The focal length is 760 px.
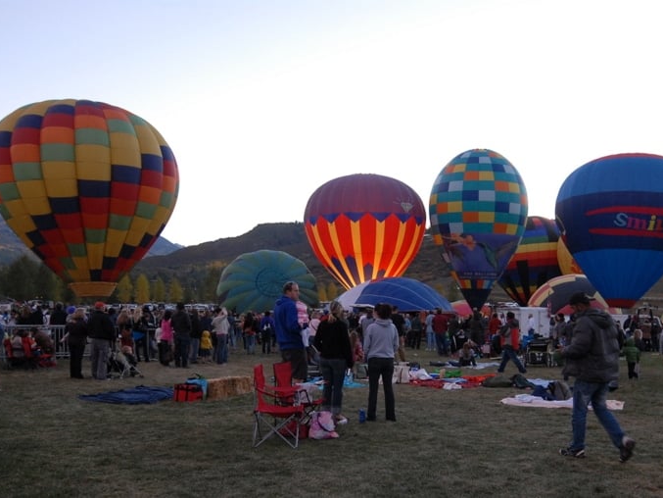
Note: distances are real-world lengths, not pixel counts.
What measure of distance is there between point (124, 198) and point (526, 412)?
1815 centimetres

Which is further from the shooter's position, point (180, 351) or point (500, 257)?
point (500, 257)

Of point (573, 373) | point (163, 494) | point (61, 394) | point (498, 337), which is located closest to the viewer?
point (163, 494)

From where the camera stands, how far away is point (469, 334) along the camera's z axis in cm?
2259

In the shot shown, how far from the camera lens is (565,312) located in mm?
30562

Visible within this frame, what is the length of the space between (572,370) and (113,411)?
616 cm

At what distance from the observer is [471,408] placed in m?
10.8

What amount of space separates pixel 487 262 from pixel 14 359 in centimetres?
2487

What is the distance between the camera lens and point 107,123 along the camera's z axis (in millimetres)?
25627

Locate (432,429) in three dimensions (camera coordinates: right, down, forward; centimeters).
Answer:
(118, 211, 886)

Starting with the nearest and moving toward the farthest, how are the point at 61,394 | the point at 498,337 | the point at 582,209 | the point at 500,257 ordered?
the point at 61,394 → the point at 498,337 → the point at 582,209 → the point at 500,257

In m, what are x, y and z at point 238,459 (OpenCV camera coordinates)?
(-0.88, 1.99, 7.20)

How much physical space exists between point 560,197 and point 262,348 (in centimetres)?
1459

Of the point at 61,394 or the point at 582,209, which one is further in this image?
the point at 582,209

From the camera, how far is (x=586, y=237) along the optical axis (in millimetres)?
29199

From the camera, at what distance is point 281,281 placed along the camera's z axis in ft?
124

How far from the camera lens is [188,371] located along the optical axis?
16511 mm

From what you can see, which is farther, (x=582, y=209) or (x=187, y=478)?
(x=582, y=209)

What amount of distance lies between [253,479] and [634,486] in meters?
3.11

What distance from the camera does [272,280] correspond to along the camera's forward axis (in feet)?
125

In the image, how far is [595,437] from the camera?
26.7 ft

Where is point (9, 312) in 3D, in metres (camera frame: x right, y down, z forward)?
(-11.36, 2.23, 26.86)

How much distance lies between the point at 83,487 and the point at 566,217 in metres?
26.7
